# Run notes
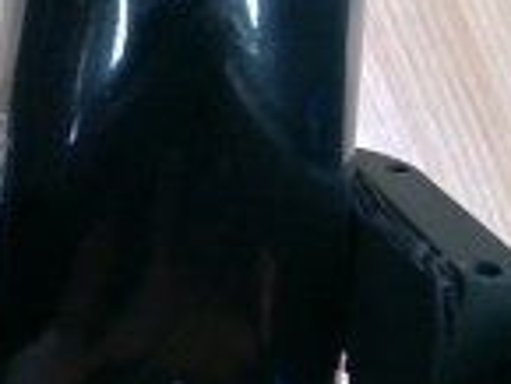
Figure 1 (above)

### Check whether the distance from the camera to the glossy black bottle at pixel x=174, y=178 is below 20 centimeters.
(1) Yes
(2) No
1

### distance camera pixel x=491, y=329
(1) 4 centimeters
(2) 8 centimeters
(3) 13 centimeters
2

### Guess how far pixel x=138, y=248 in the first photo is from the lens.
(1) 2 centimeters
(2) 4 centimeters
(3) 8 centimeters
3

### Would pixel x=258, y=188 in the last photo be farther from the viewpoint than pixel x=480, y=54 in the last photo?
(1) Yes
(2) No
2

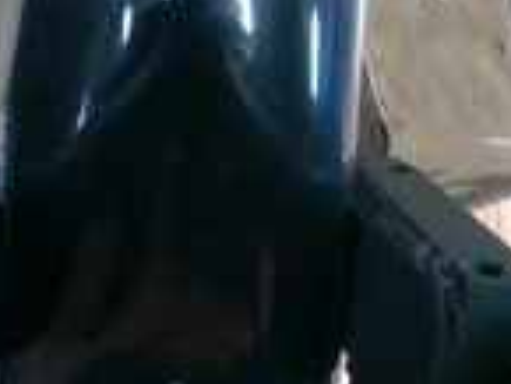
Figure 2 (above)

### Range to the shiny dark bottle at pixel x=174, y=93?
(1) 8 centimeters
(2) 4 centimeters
1

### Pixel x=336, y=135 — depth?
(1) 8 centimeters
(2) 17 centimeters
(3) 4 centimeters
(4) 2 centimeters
1

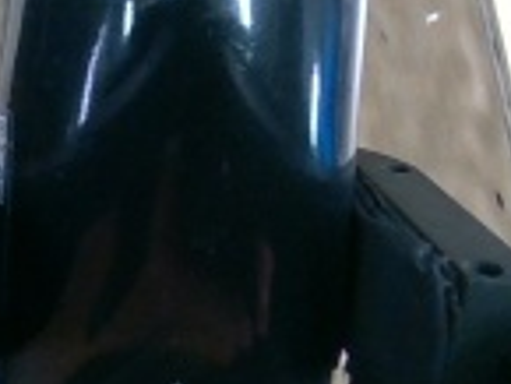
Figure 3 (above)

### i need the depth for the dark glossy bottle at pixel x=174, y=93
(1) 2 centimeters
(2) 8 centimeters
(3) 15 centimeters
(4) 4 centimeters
2

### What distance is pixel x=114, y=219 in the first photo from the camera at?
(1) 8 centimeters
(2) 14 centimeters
1

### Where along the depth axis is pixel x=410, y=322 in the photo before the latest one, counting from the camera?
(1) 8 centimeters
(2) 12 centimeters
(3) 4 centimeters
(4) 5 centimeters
1

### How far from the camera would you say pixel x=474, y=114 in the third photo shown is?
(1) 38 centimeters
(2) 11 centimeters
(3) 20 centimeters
3

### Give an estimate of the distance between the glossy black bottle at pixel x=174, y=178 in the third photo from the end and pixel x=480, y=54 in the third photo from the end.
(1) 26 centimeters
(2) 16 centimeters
2

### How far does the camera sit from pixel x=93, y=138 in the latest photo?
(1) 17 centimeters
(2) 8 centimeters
2

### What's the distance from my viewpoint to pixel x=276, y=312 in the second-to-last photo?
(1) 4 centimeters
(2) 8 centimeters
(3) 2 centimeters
2

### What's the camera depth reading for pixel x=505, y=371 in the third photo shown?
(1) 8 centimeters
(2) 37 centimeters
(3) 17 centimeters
1

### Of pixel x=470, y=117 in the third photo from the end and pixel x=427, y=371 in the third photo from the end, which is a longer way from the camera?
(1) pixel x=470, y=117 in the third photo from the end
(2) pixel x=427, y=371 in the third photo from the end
1

